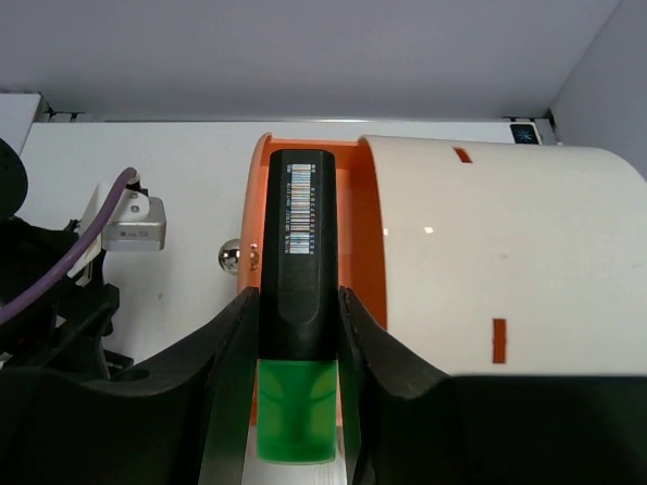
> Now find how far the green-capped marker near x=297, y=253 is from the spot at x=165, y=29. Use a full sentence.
The distance of the spot at x=165, y=29 from the green-capped marker near x=297, y=253 is about 19 inches.
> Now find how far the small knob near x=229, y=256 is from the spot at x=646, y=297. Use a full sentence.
The distance of the spot at x=646, y=297 from the small knob near x=229, y=256 is about 9 inches.
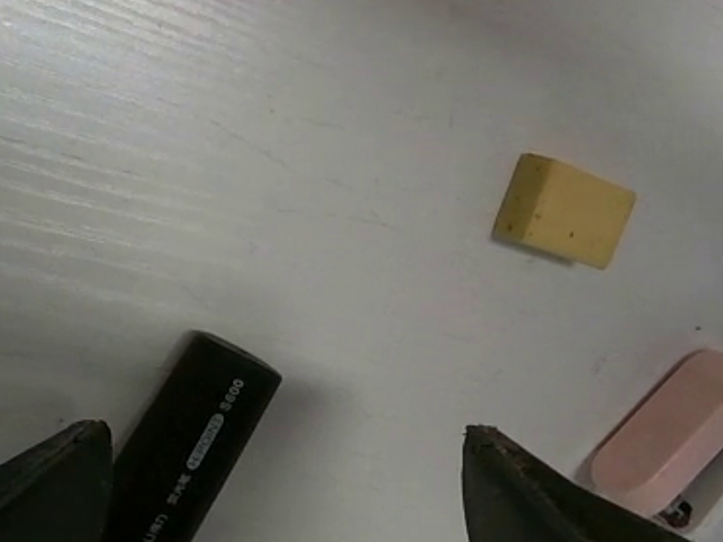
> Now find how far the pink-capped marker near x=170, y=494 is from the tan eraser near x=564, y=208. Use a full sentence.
The distance of the tan eraser near x=564, y=208 from the pink-capped marker near x=170, y=494 is about 5 inches.
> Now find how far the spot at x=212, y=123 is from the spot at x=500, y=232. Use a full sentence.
The distance of the spot at x=500, y=232 from the spot at x=212, y=123 is about 3 inches.
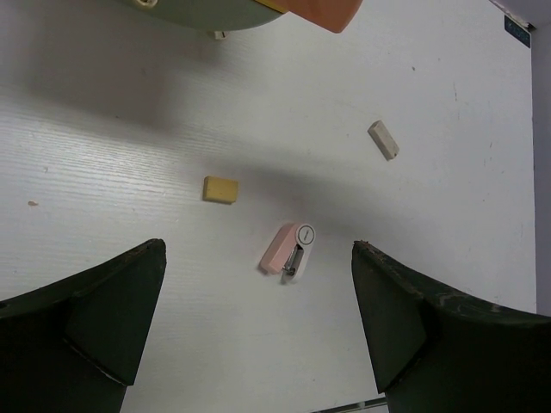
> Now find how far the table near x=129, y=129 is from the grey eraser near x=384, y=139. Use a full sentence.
The distance of the grey eraser near x=384, y=139 from the table near x=129, y=129 is about 13 inches.
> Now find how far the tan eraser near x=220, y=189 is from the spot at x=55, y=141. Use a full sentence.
The distance of the spot at x=55, y=141 from the tan eraser near x=220, y=189 is about 6 inches.
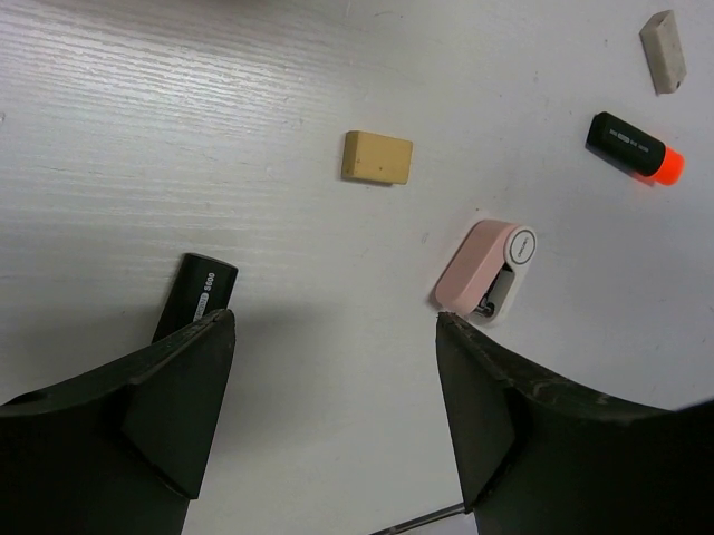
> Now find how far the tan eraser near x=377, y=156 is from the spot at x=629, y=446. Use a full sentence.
The distance of the spot at x=629, y=446 from the tan eraser near x=377, y=156 is about 7 inches.
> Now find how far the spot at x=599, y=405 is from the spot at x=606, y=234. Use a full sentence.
The distance of the spot at x=606, y=234 from the spot at x=599, y=405 is about 13 inches.
